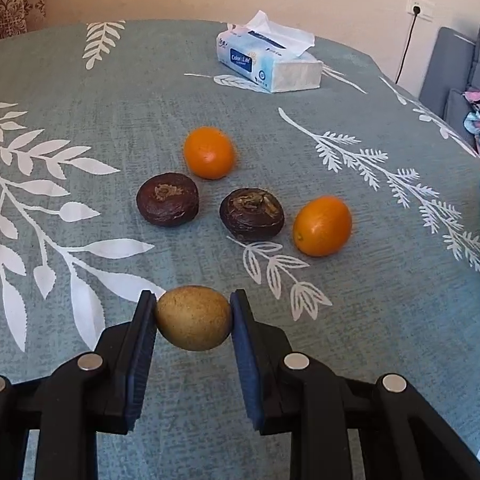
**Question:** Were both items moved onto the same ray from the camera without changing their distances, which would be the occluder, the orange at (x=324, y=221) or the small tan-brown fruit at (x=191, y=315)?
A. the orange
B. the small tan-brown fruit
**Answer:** B

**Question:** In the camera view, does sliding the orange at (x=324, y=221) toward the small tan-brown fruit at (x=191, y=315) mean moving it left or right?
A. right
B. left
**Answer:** B

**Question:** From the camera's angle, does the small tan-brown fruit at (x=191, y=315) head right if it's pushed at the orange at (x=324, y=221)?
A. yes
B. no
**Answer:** A

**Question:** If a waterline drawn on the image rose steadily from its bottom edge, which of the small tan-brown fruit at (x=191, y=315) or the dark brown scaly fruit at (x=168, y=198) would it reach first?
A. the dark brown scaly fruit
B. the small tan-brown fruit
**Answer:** B

